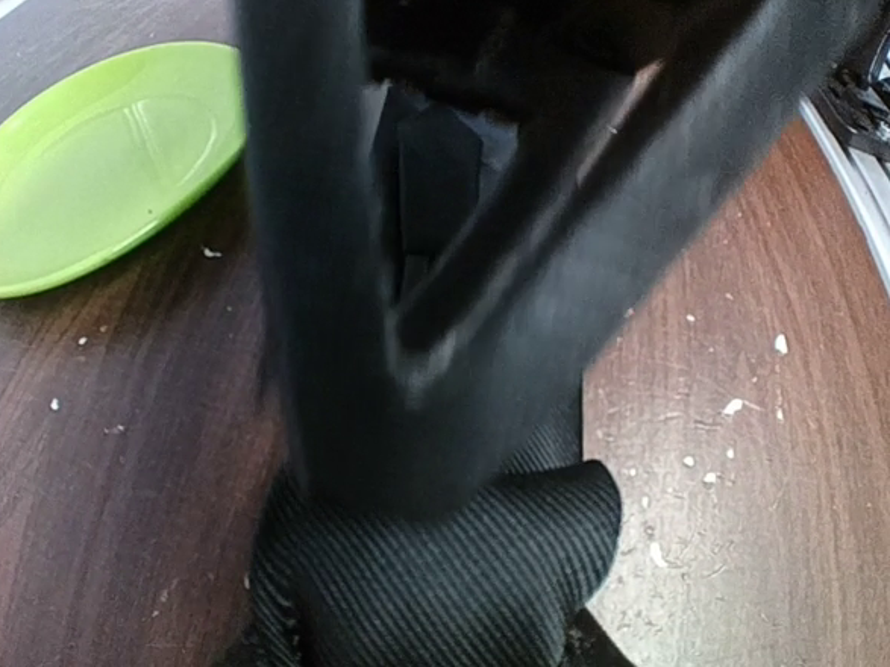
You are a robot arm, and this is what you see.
- Gripper-to-round lime-green plate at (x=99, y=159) alignment offset, please.
A: 135 mm to the right and 74 mm up
B: 135 mm to the left and 74 mm up
C: 135 mm to the right and 74 mm down
D: 135 mm to the left and 74 mm down
- B
- How far ahead of the fingertips, along the approach axis, is the round lime-green plate?
A: 244 mm
B: 125 mm
- B
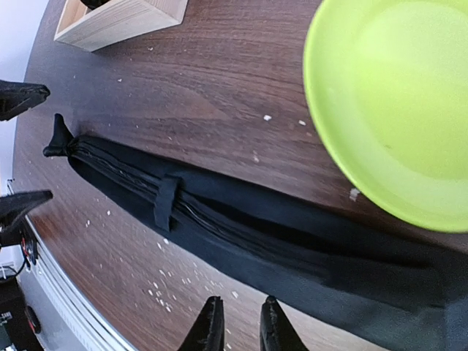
- Gripper-to-wooden divided box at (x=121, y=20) alignment offset, please.
A: 102 mm to the right and 140 mm down
B: 102 mm to the left and 140 mm up
C: 102 mm to the left and 140 mm down
D: 102 mm to the right and 140 mm up
- B
- How far ahead of the fingertips, along the approach axis, is the wooden divided box?
A: 86 mm
B: 144 mm
- B
